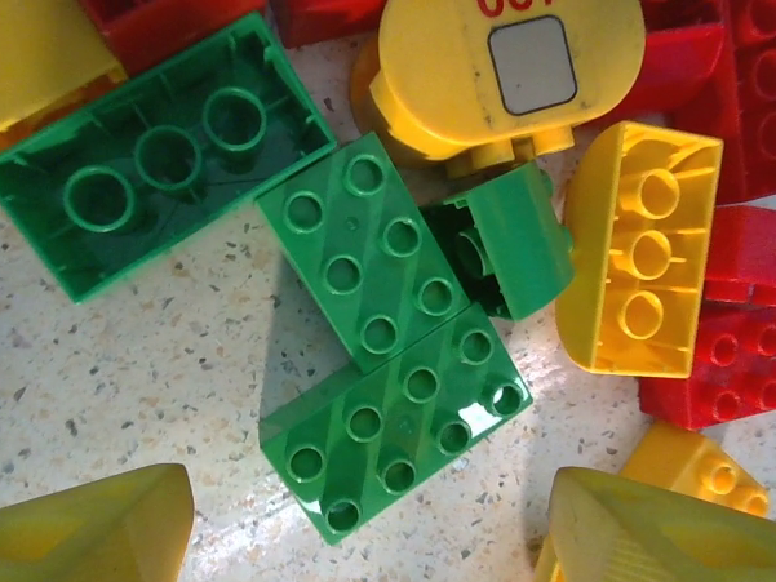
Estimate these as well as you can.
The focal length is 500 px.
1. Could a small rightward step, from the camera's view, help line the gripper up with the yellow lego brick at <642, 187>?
yes
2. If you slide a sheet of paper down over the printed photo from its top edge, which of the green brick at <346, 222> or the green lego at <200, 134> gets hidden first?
the green lego
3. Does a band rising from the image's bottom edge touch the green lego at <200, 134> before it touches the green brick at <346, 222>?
no
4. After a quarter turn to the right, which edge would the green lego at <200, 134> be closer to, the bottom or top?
top
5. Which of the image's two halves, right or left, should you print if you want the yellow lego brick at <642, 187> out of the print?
left
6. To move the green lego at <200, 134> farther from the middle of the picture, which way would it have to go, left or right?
left
